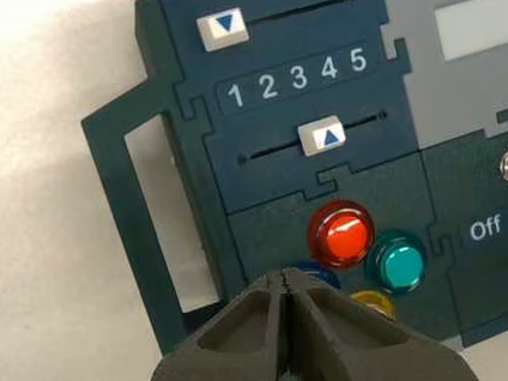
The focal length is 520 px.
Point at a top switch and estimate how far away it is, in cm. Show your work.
Location: (219, 26)
Endpoints: (200, 36), (244, 23)
Span in the image = √((244 - 200)² + (36 - 23)²) = 46 px
True span ≈ 1.9 cm
Distance from the camera = focal length · true span / span in the image = 520 · 1.9 / 46 = 21.5 cm
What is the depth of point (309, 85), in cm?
23.3
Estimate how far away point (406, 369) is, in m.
0.080
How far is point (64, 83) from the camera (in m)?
0.288
